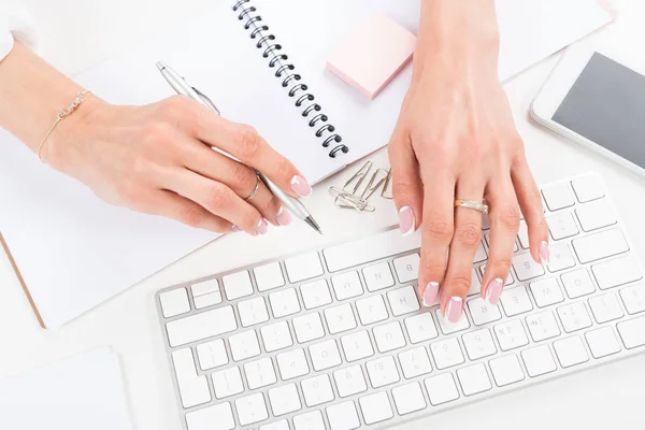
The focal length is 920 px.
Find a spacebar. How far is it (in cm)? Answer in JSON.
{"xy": [370, 249], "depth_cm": 53.0}
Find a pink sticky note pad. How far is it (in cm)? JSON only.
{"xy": [373, 55], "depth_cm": 57.5}
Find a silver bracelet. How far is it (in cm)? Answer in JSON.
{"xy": [62, 117], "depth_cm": 54.6}
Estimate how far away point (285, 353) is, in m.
0.51
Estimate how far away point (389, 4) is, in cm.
60.1
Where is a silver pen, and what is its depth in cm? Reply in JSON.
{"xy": [206, 102], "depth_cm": 54.0}
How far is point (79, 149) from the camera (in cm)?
53.8
